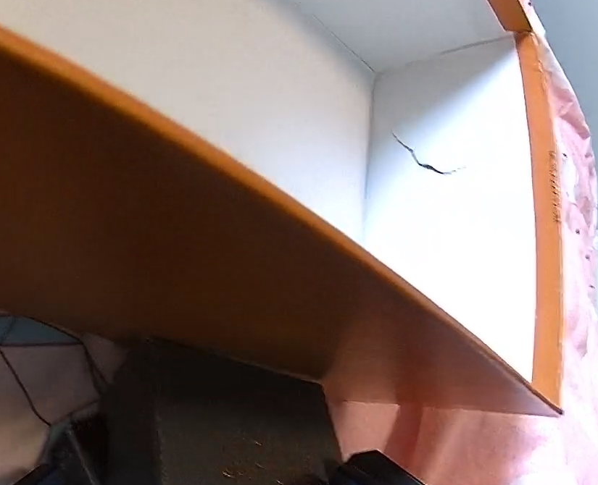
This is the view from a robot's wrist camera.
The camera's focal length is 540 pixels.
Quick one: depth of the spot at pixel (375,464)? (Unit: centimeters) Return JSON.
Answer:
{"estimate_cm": 13.0}
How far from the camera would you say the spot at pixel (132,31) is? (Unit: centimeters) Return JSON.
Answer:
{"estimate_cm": 16.6}
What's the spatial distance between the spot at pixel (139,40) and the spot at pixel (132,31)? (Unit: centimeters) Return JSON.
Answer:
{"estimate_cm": 0.4}
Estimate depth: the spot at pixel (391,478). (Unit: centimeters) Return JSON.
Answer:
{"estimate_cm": 12.1}
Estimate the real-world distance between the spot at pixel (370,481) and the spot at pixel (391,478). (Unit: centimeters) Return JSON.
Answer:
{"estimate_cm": 0.5}
